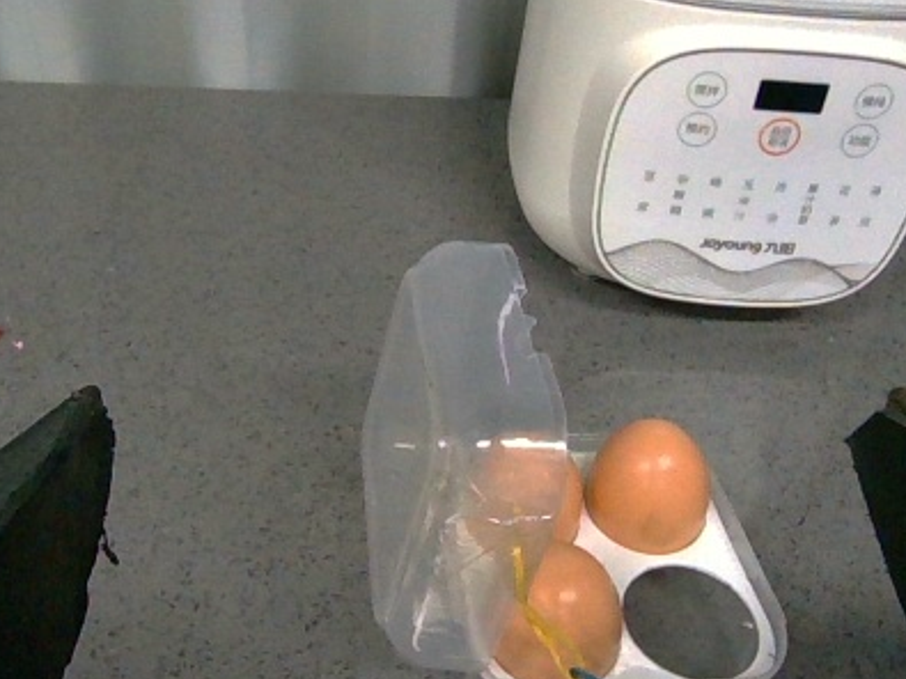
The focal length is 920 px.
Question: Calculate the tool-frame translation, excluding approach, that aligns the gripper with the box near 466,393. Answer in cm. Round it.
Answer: right: 1 centimetre, then down: 8 centimetres

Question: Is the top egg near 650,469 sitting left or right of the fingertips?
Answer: right

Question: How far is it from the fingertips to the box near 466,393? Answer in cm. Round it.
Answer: approximately 12 centimetres

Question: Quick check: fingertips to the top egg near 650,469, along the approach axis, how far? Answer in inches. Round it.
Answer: approximately 6 inches

